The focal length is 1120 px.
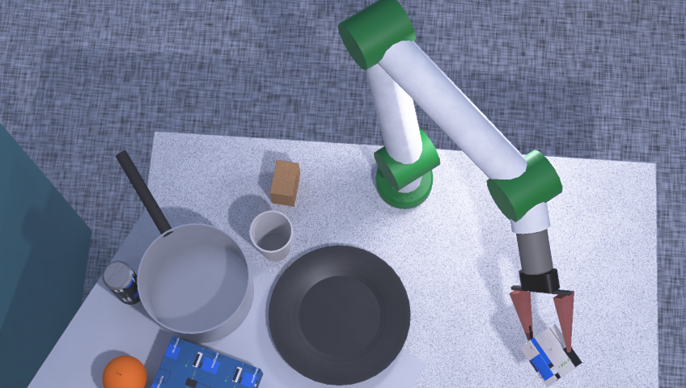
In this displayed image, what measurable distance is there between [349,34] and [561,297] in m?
0.539

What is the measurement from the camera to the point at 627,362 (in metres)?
2.048

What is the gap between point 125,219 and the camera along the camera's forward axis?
3.026 meters

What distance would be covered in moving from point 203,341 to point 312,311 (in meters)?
0.207

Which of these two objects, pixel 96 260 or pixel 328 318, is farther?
pixel 96 260

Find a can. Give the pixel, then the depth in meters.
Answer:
[121,281], 1.965 meters

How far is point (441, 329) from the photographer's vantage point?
6.792 ft

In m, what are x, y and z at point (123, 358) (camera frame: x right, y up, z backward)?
(-0.390, -0.293, -1.999)

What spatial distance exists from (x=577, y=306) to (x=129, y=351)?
0.830 m

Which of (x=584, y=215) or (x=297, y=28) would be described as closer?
(x=584, y=215)

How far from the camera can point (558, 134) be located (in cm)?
308.2

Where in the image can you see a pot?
[191,274]

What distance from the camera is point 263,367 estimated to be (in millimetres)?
2052

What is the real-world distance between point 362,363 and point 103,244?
1.190 metres

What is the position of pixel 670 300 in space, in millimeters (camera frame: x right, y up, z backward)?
(856, -278, -2941)

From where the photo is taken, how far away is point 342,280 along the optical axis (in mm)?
2094

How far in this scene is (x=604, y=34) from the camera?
3.170m

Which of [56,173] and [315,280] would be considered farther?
[56,173]

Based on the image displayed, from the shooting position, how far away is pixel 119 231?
301.6cm
